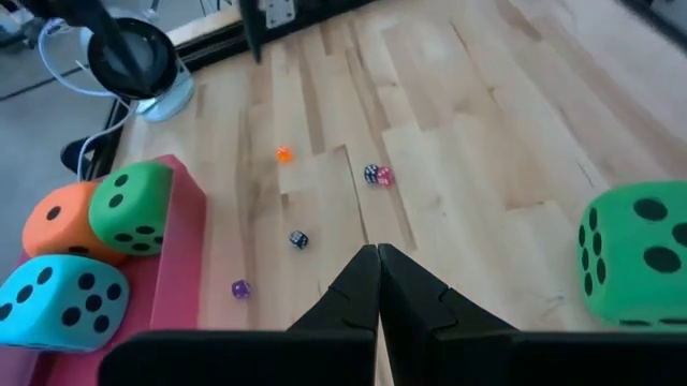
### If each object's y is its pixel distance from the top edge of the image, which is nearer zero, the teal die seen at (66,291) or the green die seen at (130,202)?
the green die

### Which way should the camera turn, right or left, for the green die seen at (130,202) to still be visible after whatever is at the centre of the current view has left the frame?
left

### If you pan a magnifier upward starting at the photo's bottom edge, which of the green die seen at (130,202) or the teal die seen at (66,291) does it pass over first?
the teal die

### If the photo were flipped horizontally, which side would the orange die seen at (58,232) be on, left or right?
right

